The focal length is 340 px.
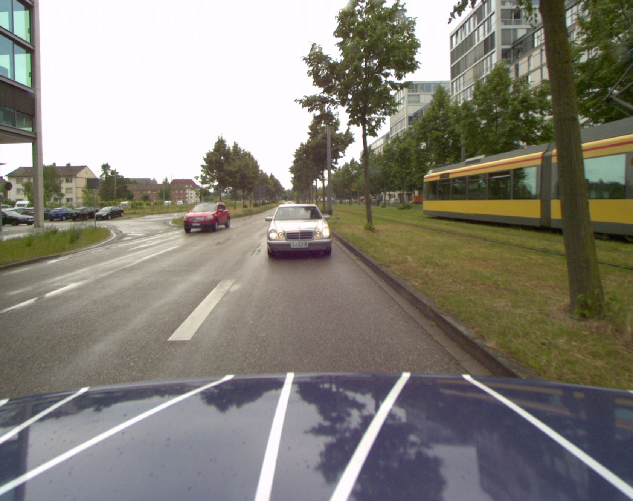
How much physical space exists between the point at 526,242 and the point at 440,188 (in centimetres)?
1100

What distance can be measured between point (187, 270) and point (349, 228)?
31.5 ft

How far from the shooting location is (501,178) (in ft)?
48.3

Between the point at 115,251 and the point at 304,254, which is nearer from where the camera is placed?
the point at 304,254

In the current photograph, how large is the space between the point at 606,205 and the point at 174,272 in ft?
39.2

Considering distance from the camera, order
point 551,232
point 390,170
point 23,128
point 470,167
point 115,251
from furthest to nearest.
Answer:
point 390,170
point 23,128
point 470,167
point 551,232
point 115,251

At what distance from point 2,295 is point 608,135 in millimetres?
15633

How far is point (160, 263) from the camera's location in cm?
946

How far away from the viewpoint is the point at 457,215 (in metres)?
19.0

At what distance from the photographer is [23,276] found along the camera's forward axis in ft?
26.9

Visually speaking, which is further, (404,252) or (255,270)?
(404,252)

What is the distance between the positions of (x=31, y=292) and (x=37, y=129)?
2621 centimetres

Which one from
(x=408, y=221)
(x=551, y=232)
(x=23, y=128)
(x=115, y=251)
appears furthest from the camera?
(x=23, y=128)

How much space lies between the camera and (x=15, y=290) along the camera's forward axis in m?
6.77

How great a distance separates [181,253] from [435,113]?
90.7 ft

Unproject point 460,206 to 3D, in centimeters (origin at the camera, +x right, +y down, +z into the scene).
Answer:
(756, -243, 1866)

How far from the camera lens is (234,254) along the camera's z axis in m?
10.9

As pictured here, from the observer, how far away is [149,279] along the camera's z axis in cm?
761

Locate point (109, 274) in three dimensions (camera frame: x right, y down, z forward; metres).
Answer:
(-5.04, 0.57, 8.14)

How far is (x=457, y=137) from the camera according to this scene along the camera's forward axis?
102 ft

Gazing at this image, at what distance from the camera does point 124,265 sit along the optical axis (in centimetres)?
936

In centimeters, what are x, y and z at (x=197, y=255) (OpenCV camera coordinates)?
(-383, 12, 1085)

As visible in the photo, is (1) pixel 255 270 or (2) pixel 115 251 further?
(2) pixel 115 251
